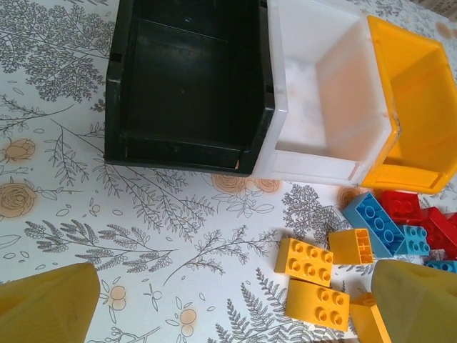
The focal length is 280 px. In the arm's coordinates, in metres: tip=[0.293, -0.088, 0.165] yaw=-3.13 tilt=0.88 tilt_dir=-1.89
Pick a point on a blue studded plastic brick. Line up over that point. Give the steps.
Blue studded plastic brick: at (364, 212)
Spot straight below the gripper: (168, 276)
Error right in the image ≈ 0.194 m
Error up in the image ≈ 0.060 m
Image right, in the arm's axes = (cos(yaw), sin(yaw)) = (cos(-3.13), sin(-3.13)) = (-1.000, -0.012)
Image up, in the arm's axes = (-sin(yaw), cos(yaw)) = (0.012, -1.000)
Move = error right * image right + error up * image up = 0.194 * (-1.000, -0.012) + 0.060 * (0.012, -1.000) = (-0.193, -0.062) m
Goal = tip + move = (0.293, -0.088) + (-0.193, -0.062) = (0.100, -0.150) m
Distance to move = sqrt((-0.193)^2 + (-0.062)^2) = 0.203 m
Lined up before moving (within 0.02 m)? 0.203 >= 0.02, so no
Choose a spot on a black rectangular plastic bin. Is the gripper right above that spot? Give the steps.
Black rectangular plastic bin: at (191, 96)
Spot straight below the gripper: (168, 276)
Error right in the image ≈ 0.009 m
Error up in the image ≈ 0.169 m
Image right, in the arm's axes = (cos(yaw), sin(yaw)) = (cos(-3.13), sin(-3.13)) = (-1.000, -0.012)
Image up, in the arm's axes = (-sin(yaw), cos(yaw)) = (0.012, -1.000)
Move = error right * image right + error up * image up = 0.009 * (-1.000, -0.012) + 0.169 * (0.012, -1.000) = (-0.007, -0.169) m
Goal = tip + move = (0.293, -0.088) + (-0.007, -0.169) = (0.286, -0.257) m
Distance to move = sqrt((-0.007)^2 + (-0.169)^2) = 0.169 m
Lined up (within 0.02 m)? 0.169 >= 0.02, so no
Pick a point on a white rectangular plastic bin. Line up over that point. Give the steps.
White rectangular plastic bin: at (332, 133)
Spot straight below the gripper: (168, 276)
Error right in the image ≈ 0.174 m
Error up in the image ≈ 0.152 m
Image right, in the arm's axes = (cos(yaw), sin(yaw)) = (cos(-3.13), sin(-3.13)) = (-1.000, -0.012)
Image up, in the arm's axes = (-sin(yaw), cos(yaw)) = (0.012, -1.000)
Move = error right * image right + error up * image up = 0.174 * (-1.000, -0.012) + 0.152 * (0.012, -1.000) = (-0.172, -0.154) m
Goal = tip + move = (0.293, -0.088) + (-0.172, -0.154) = (0.121, -0.242) m
Distance to move = sqrt((-0.172)^2 + (-0.154)^2) = 0.231 m
Lined up before moving (within 0.02 m)? 0.231 >= 0.02, so no
